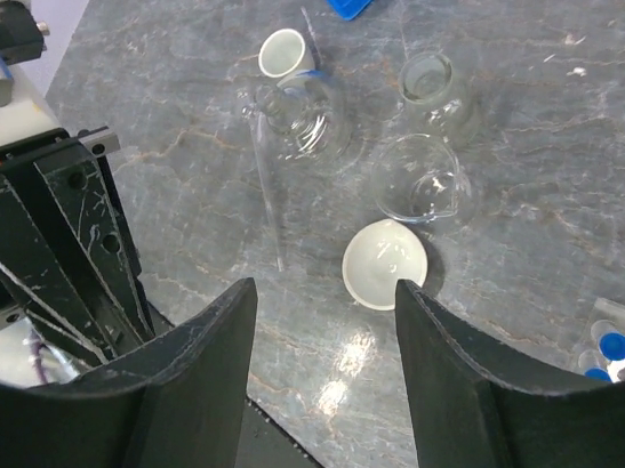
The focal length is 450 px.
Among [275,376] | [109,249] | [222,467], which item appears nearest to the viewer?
[222,467]

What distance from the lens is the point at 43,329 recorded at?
0.741ft

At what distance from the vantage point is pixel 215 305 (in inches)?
4.69

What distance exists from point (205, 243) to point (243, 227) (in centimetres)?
4.9

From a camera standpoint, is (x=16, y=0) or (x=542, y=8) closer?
(x=16, y=0)

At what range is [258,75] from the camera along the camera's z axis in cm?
44.0

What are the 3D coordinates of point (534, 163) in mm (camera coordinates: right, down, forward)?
(157, -50, 307)

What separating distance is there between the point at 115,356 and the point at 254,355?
200 millimetres

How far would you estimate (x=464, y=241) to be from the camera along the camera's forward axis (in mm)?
323

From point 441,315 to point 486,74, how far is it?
284 mm

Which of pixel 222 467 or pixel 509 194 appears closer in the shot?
pixel 222 467

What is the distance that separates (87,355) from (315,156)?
0.232m

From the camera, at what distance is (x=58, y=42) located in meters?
0.620

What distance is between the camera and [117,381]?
0.234 ft

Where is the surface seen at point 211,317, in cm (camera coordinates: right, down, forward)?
(-2.4, 2.0, 10.9)

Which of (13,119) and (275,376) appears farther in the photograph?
(275,376)

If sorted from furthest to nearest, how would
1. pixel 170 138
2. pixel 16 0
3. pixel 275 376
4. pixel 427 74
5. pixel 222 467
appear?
pixel 170 138, pixel 275 376, pixel 427 74, pixel 16 0, pixel 222 467

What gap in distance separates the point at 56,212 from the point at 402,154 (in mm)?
248

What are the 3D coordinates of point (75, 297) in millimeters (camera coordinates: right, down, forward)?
(-104, 28, 200)

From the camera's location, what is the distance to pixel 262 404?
38.7 cm

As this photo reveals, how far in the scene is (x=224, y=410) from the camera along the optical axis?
10.4cm

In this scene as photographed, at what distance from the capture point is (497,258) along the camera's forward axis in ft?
1.019

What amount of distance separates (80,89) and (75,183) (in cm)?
46.7
